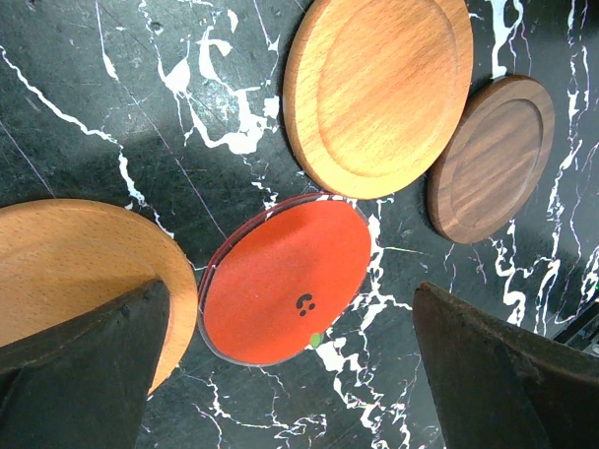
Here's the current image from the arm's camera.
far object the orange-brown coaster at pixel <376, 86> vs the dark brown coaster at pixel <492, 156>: The dark brown coaster
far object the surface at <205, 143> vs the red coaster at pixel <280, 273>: The red coaster at pixel <280, 273>
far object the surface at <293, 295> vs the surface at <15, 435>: The surface at <293, 295>
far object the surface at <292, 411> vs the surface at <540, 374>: The surface at <292, 411>
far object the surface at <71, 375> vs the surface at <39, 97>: The surface at <39, 97>
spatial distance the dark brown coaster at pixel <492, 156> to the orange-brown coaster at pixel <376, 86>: 9.0 centimeters
